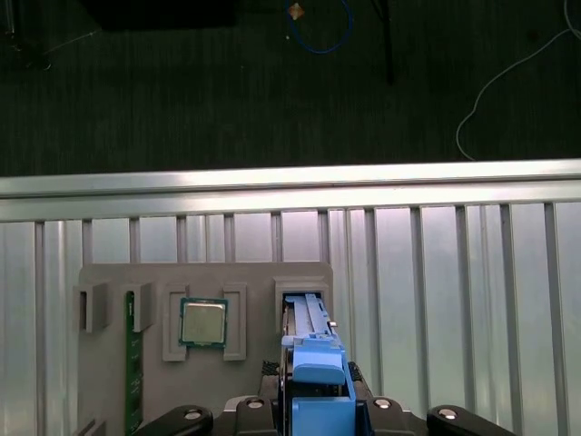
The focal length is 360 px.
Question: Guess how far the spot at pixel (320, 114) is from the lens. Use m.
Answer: 1.139 metres.

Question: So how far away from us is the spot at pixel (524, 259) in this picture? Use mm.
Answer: 309 millimetres.

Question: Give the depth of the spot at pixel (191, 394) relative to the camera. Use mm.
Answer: 285 millimetres.

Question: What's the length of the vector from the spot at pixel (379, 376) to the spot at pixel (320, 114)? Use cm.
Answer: 96.1 centimetres.

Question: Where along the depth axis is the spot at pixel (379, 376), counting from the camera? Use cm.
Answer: 30.1 centimetres.

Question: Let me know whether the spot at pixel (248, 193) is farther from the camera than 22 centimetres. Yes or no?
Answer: Yes.

